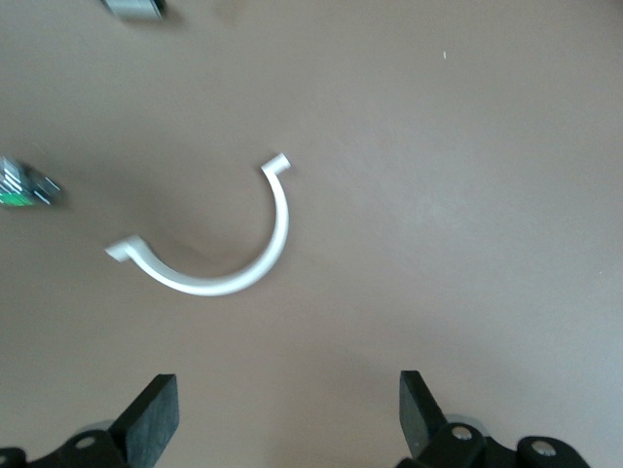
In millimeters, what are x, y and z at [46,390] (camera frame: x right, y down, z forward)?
(-292, 166, 408)

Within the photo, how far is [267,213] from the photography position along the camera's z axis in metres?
0.395

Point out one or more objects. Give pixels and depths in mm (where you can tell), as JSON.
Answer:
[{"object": "white half-ring", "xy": [216, 287]}, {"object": "green-capped button", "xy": [24, 188], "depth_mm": 344}]

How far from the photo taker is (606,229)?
0.448m

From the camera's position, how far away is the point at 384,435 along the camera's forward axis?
47.3 cm

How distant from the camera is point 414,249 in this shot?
0.424 meters

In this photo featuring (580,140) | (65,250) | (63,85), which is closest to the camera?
(63,85)

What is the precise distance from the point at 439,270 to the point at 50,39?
17.68 inches

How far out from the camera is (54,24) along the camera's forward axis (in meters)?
0.336

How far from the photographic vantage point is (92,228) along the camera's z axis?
1.237 ft

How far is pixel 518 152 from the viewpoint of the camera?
0.414m

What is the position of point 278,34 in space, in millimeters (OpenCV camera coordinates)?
(-34, -195, 359)

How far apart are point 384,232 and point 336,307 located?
0.328ft

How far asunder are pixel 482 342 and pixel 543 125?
0.261 m

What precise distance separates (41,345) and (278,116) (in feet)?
1.138

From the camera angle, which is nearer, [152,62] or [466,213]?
[152,62]

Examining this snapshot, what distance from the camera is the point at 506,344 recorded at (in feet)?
1.528

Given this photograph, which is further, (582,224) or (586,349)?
(586,349)
